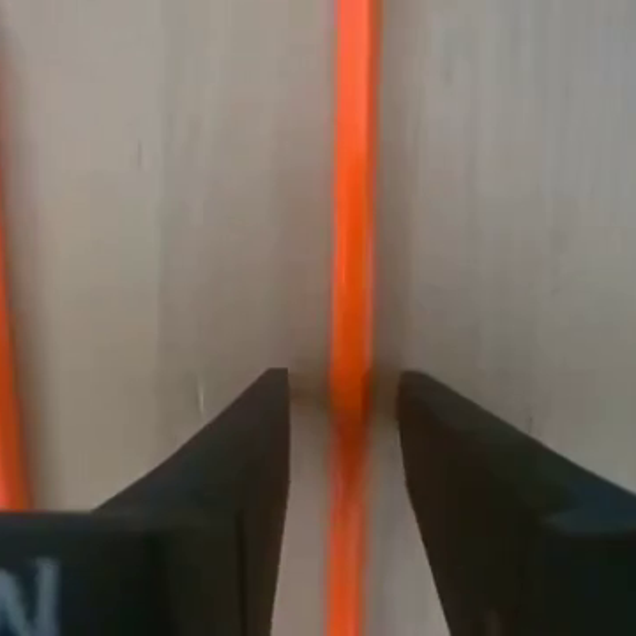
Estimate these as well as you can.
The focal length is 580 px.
Estimate the sideways and vertical offset of the orange pencil at (x=352, y=195) from the gripper's line of sight.
Right 0.001 m, then up 0.040 m
Please estimate how far the orange pencil at (x=352, y=195) lies ahead of the gripper tips along its pointing axis.
About 0.006 m
